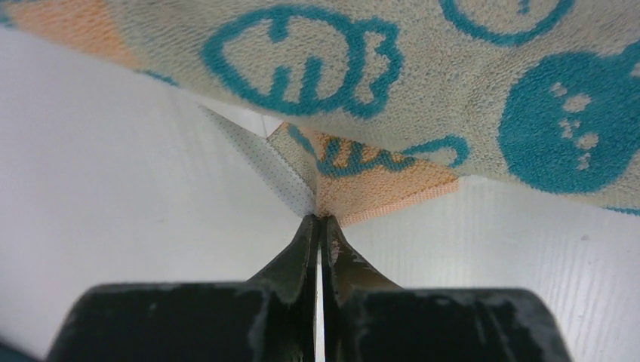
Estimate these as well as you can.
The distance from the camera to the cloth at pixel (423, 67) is 0.115 m.
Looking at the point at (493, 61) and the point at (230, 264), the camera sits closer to the point at (493, 61).
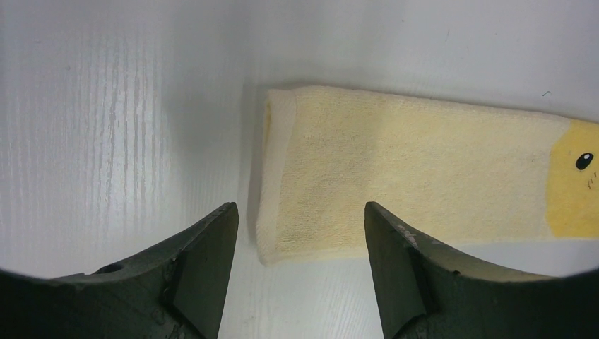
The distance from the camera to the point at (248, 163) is 0.192 m.
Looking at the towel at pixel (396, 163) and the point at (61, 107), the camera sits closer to the point at (61, 107).
